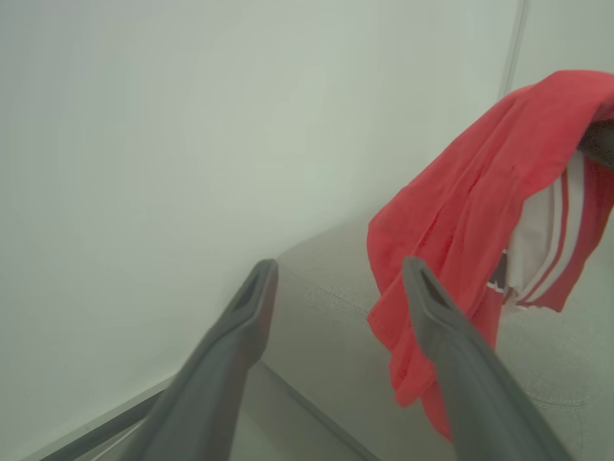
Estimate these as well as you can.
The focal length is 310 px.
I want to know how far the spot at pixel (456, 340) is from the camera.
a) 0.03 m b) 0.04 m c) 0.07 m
c
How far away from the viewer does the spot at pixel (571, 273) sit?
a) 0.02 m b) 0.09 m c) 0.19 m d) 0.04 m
c
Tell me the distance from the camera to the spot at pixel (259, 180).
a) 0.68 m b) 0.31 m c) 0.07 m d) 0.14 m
a
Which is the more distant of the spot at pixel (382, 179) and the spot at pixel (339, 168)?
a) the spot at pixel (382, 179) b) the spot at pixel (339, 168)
a
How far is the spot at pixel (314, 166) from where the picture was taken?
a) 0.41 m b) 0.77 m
b
